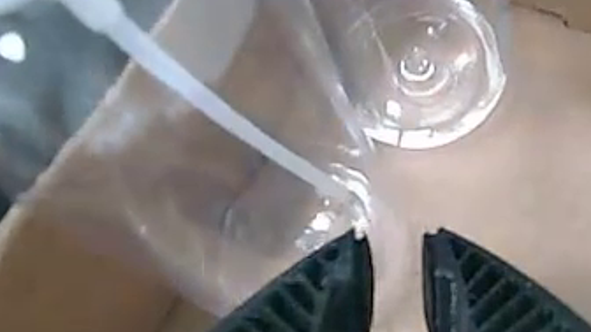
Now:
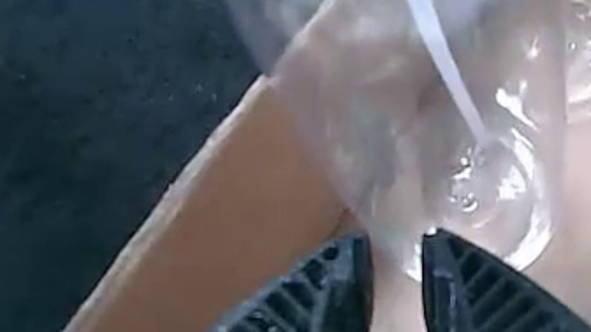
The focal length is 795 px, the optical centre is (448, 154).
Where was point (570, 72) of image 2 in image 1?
[421, 96]
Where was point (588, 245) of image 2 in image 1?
hidden
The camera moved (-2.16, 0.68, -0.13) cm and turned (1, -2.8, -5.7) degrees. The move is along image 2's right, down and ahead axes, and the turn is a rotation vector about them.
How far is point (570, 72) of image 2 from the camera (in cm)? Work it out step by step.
Same point in image 1: (421, 96)
Lens distortion: small
Corrected for the turn = (421, 96) rotated by (-1, 2.8, 5.7) degrees = (465, 109)
Shift in x = 465 - 570 = -105 px
Pixels from centre = 465 - 448 = 17 px
Depth = (focal length · move right - pixels from centre · move ahead) / shift = (795 · (-2.16) - 17 · (-0.13)) / (-105) = (-1717.2 - (-2.21)) / (-105) = -1714.99 / (-105) = 16.3 cm
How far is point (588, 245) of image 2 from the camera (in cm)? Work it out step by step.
Same point in image 1: hidden, so can't triangulate
Depth ≈ 16.0 cm
